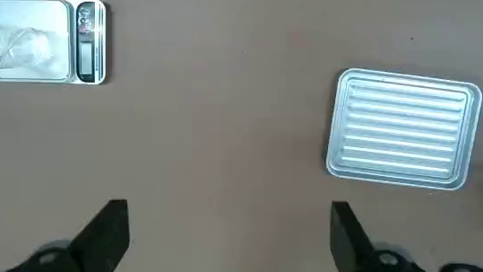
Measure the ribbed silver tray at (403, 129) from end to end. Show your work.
Physical size ≈ 25.6 cm
Opposite edges: (333, 120), (473, 138)
Size in the image = sqrt((473 - 333)^2 + (138 - 120)^2) = 141 px
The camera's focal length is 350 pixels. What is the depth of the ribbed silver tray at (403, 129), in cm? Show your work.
Depth = focal length * physical size / size in the image = 350 * 25.6 / 141 = 63.5 cm
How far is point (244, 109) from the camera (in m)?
0.633
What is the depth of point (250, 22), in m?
0.616
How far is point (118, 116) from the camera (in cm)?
63.9
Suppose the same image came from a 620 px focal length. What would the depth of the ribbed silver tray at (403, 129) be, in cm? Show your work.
Depth = focal length * physical size / size in the image = 620 * 25.6 / 141 = 112.6 cm
